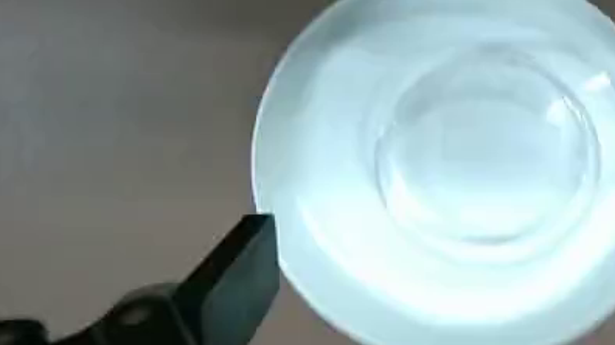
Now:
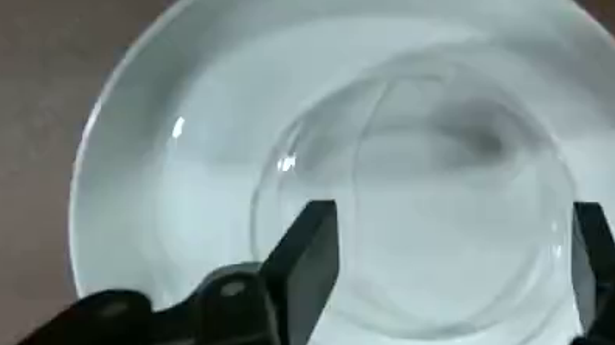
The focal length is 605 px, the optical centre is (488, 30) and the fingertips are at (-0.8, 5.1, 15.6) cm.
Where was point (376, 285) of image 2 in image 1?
[448, 204]
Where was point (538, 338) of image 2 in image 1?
[564, 242]
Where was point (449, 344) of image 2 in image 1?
[498, 247]
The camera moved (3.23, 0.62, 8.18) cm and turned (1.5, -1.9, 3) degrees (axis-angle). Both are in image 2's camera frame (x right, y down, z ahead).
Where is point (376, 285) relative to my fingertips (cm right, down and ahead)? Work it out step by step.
Match in image 1: (448, 204)
Lens distortion: small
Without the rotation = (448, 204) rotated by (-1.5, 1.9, -3) degrees = (477, 222)
Disparity in x = 477 - 376 = 101 px
Pixels from centre = 477 - 488 = -11 px
Depth = (focal length * move right - pixels from centre * move ahead) / disparity = (605 * 3.23 - (-11) * 8.18) / 101 = (1954.15 - (-89.98)) / 101 = 2044.13 / 101 = 20.2 cm
Right of the camera = (x - centre x) * depth / focal length = (376 - 488) * 20.2 / 605 = -3.7 cm
Down from the camera = (y - centre y) * depth / focal length = (285 - 30) * 20.2 / 605 = 8.5 cm
From the fingertips = (right, down, depth) - fingertips = (-3.7, 8.5, 20.2) - (-0.8, 5.1, 15.6) = (-2.9, 3.4, 4.6) cm
Between the fingers? no
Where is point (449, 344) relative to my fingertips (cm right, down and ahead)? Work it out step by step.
Match in image 1: (498, 247)
Lens distortion: small
Without the rotation = (498, 247) rotated by (-1.5, 1.9, -3) degrees = (530, 264)
Disparity in x = 530 - 449 = 81 px
Pixels from centre = 530 - 488 = 42 px
Depth = (focal length * move right - pixels from centre * move ahead) / disparity = (605 * 3.23 - 42 * 8.18) / 81 = (1954.15 - 343.56) / 81 = 1610.59 / 81 = 19.9 cm
Right of the camera = (x - centre x) * depth / focal length = (449 - 488) * 19.9 / 605 = -1.3 cm
Down from the camera = (y - centre y) * depth / focal length = (344 - 30) * 19.9 / 605 = 10.3 cm
From the fingertips = (right, down, depth) - fingertips = (-1.3, 10.3, 19.9) - (-0.8, 5.1, 15.6) = (-0.5, 5.2, 4.3) cm
Between the fingers? no
